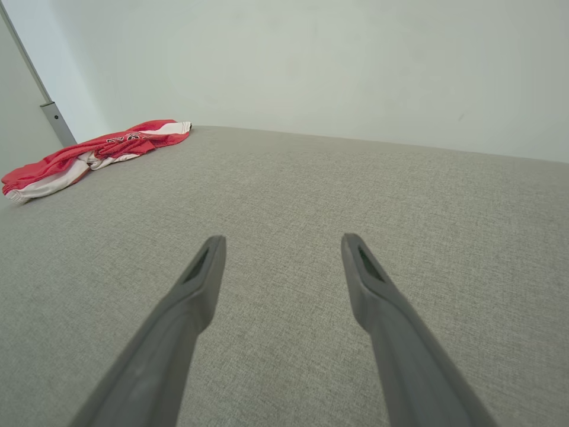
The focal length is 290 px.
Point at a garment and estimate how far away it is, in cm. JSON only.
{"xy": [36, 179], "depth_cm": 38.7}
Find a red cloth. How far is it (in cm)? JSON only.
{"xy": [123, 143], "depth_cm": 45.0}
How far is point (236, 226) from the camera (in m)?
0.265
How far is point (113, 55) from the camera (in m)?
0.813
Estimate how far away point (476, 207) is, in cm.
24.5
